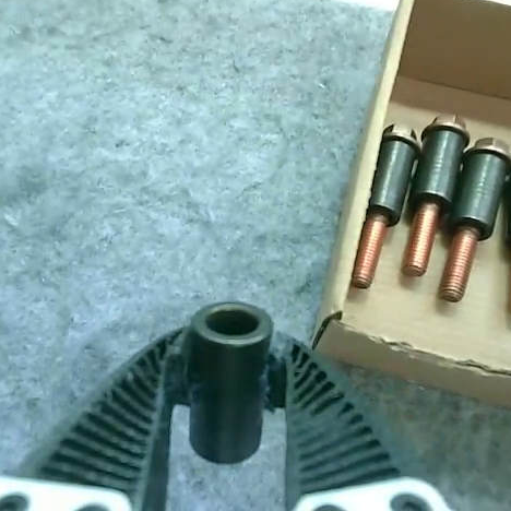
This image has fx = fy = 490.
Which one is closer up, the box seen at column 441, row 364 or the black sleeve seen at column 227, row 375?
the black sleeve
